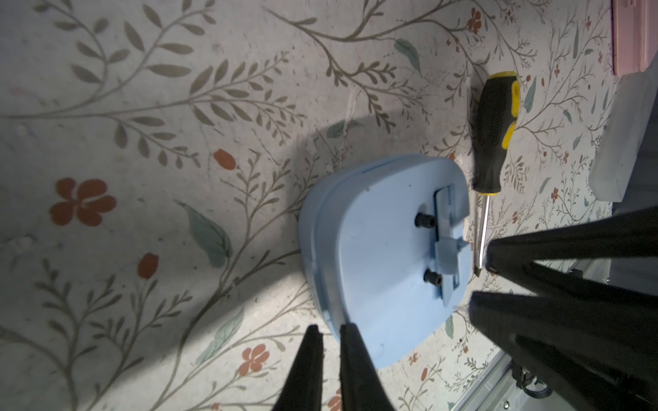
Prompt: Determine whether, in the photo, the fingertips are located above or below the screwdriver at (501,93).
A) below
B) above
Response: A) below

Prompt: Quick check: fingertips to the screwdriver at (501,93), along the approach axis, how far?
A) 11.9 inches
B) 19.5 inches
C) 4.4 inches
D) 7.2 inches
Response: C) 4.4 inches

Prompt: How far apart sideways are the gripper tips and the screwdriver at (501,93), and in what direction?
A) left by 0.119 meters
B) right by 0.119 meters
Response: B) right by 0.119 meters

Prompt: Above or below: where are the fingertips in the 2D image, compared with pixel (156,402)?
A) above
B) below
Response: A) above

